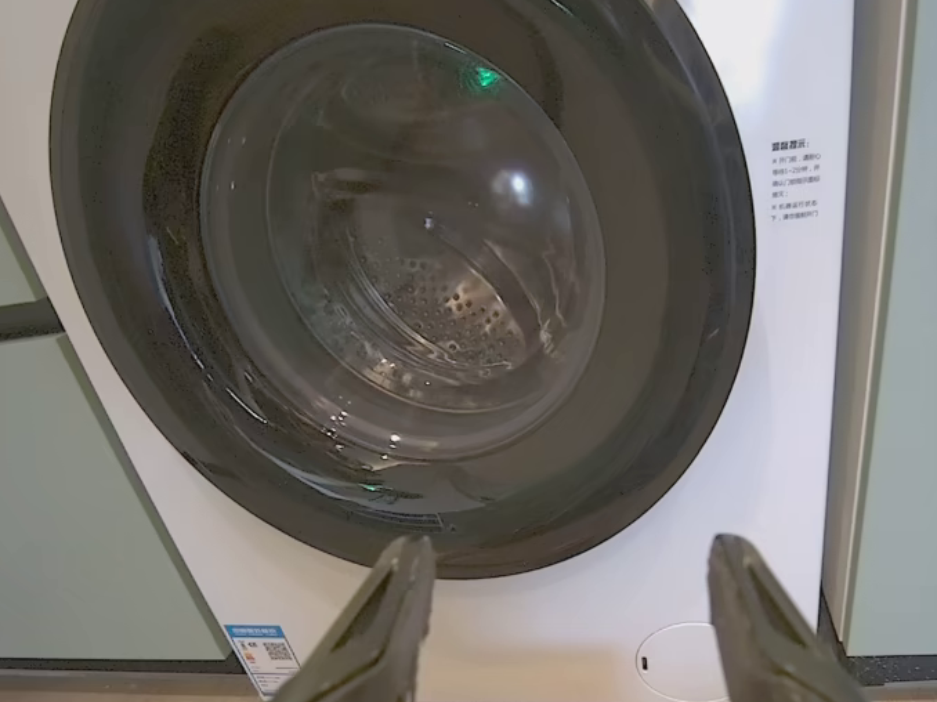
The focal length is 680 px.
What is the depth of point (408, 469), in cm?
56.7
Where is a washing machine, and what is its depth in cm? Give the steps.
Location: (422, 185)
Edges: (65, 326), (835, 326)
Span in the image = 835 - 65 = 770 px
Real span ≈ 59.6 cm
Distance = focal length · real span / span in the image = 680 · 59.6 / 770 = 52.6 cm
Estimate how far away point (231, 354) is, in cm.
54.0
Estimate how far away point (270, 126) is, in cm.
46.3
